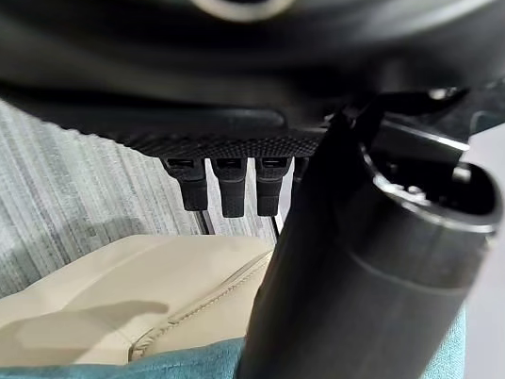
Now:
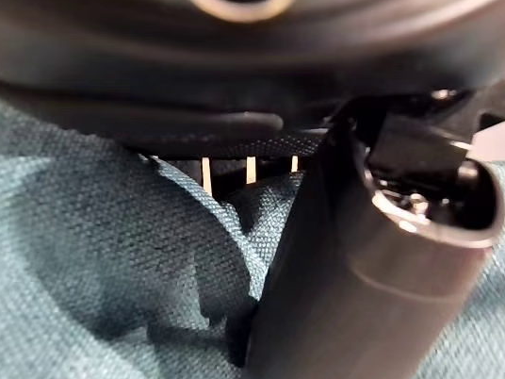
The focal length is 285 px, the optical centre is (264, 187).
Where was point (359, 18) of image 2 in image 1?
moved
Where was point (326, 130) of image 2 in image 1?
on the gripper
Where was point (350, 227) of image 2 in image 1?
on the gripper
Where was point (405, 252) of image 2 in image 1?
on the gripper
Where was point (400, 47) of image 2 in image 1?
on the gripper
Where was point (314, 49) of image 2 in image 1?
on the gripper
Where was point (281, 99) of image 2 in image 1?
on the gripper
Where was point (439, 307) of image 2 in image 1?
on the gripper
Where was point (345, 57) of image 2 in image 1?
on the gripper
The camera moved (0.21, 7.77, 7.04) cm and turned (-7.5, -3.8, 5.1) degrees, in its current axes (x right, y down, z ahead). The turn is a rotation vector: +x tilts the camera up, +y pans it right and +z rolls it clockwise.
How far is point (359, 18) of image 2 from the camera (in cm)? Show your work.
In image 1: it moved, so can't triangulate
Estimated depth ≈ 5.1 cm
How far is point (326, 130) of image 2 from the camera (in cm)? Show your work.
In image 1: it moves with the camera, so can't triangulate
Estimated depth ≈ 8.1 cm
